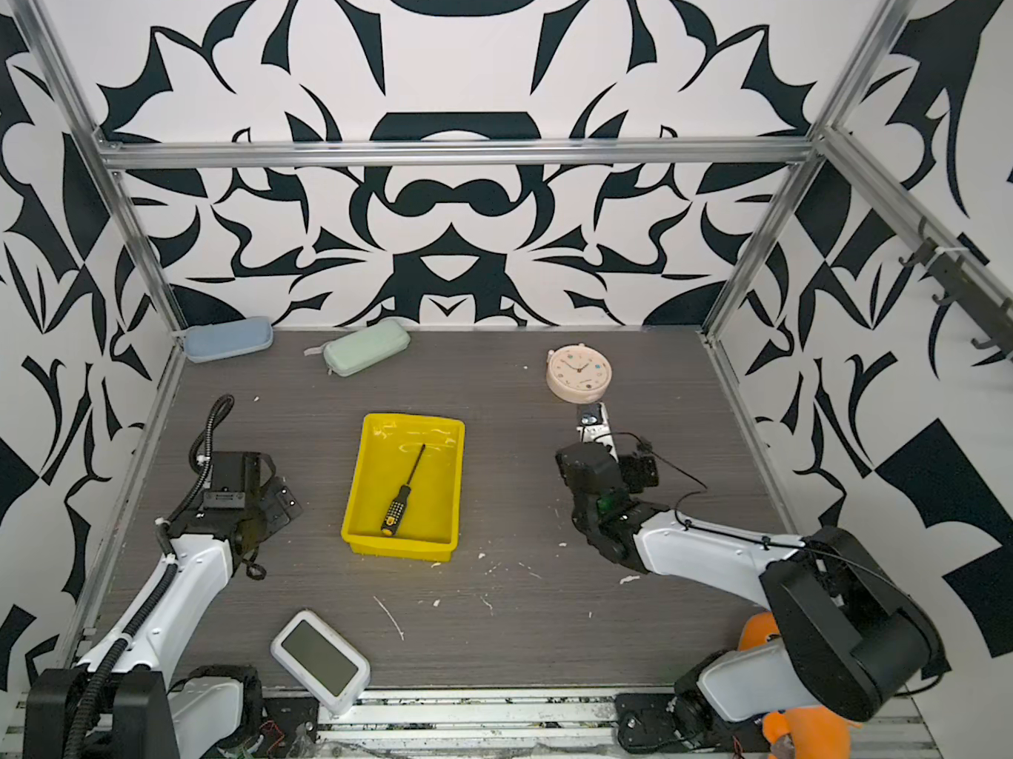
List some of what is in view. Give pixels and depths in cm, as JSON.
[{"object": "blue pencil case", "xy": [207, 343], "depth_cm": 118.8}, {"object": "green pencil case", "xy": [350, 354], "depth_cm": 116.7}, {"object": "white digital display device", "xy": [311, 656], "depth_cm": 77.2}, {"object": "pink round clock", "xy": [577, 373], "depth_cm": 112.3}]
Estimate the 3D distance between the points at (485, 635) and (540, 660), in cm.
8.5
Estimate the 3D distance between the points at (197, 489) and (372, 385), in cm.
52.0
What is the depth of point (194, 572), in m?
0.545
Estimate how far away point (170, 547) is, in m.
0.569
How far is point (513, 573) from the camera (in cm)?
89.1
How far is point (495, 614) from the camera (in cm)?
85.4
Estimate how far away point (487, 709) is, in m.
0.774
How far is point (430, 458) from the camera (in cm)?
102.2
